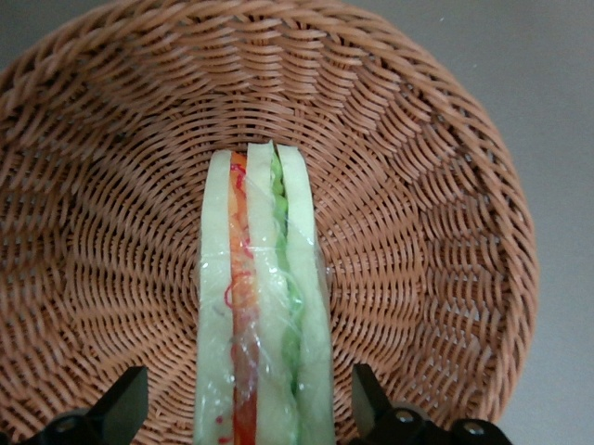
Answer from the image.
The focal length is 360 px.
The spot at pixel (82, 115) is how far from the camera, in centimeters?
17.8 cm
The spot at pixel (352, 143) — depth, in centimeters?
20.3 cm
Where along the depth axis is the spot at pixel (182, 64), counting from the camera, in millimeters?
177 mm
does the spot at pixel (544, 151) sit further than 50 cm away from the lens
no
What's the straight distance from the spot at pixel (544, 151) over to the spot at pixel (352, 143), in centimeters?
12.6 cm
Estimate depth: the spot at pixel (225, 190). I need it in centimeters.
15.5 cm
